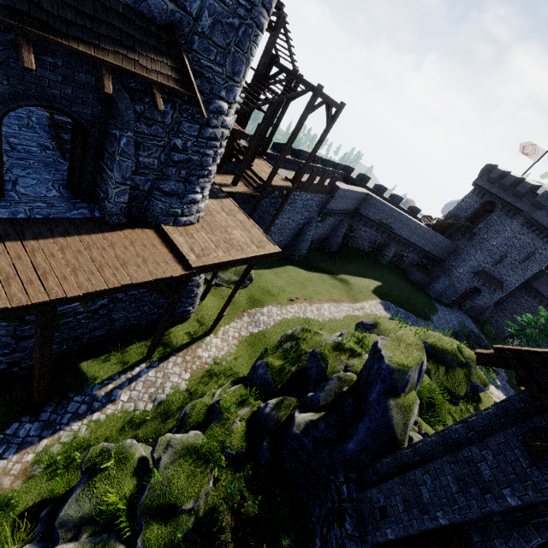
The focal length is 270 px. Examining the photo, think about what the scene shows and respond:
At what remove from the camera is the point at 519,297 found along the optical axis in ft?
138

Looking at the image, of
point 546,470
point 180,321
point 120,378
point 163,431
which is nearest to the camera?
point 546,470

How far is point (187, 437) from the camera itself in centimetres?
846

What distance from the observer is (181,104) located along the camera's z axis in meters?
8.05

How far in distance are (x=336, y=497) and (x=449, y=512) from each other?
125 inches

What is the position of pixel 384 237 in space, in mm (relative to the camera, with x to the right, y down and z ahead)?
(15184, -5022, 37812)

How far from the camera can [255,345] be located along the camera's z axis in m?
16.0

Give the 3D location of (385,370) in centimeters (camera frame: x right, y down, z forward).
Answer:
(335, 289, 821)

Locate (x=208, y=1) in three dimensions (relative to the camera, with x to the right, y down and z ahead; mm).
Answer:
(-1602, -6672, 6703)

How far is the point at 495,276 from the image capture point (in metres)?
37.9

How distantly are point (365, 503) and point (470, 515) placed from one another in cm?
277

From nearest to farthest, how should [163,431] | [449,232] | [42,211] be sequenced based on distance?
[42,211], [163,431], [449,232]

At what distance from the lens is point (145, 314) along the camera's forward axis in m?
12.7

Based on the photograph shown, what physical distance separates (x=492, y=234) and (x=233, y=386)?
3905cm

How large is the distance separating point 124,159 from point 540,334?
142 ft

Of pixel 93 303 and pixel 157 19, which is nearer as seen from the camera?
pixel 157 19

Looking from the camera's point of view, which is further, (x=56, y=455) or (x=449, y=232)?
(x=449, y=232)

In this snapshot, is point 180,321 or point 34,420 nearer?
point 34,420

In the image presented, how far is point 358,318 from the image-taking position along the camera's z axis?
77.5 ft

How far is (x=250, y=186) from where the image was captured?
17.6m

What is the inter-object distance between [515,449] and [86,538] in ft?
31.4

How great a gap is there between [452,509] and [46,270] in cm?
1040

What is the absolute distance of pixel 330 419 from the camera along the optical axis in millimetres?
8352
